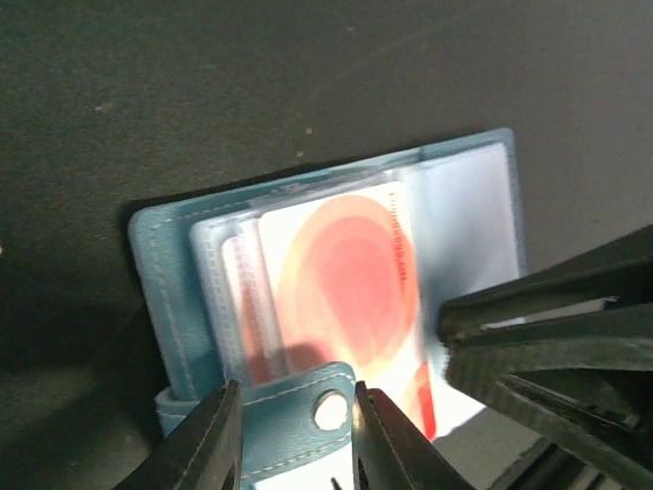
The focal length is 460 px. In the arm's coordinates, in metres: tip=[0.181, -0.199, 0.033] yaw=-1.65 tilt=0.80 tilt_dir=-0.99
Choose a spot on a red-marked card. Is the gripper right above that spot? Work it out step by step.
Red-marked card: pixel (338, 252)
Spot straight below the gripper: (280, 404)
Error right in the picture ~ 0.024 m
Error up in the picture ~ 0.033 m
Picture right, in the arm's axes = (cos(yaw), sin(yaw)) = (cos(-1.65), sin(-1.65)) = (-0.079, -0.997)
Picture up, in the arm's axes = (-sin(yaw), cos(yaw)) = (0.997, -0.079)
Move = error right * picture right + error up * picture up = 0.024 * (-0.079, -0.997) + 0.033 * (0.997, -0.079) = (0.031, -0.027) m
Goal = tip + move = (0.181, -0.199) + (0.031, -0.027) = (0.212, -0.226) m
Length of the move = sqrt(0.031**2 + (-0.027)**2) = 0.041 m
Lined up (within 0.02 m)? 0.041 >= 0.02, so no
